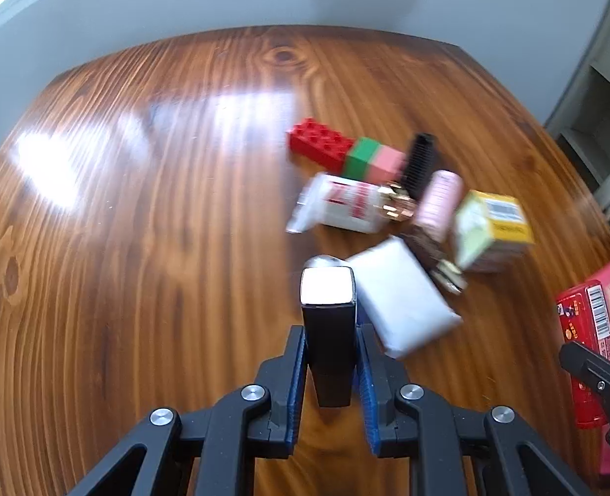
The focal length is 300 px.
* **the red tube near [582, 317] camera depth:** 11.5 cm
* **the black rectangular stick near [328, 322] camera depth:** 9.4 cm
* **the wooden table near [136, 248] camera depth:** 21.9 cm
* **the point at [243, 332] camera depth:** 19.1 cm
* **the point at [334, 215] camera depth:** 21.3 cm
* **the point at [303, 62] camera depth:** 39.5 cm
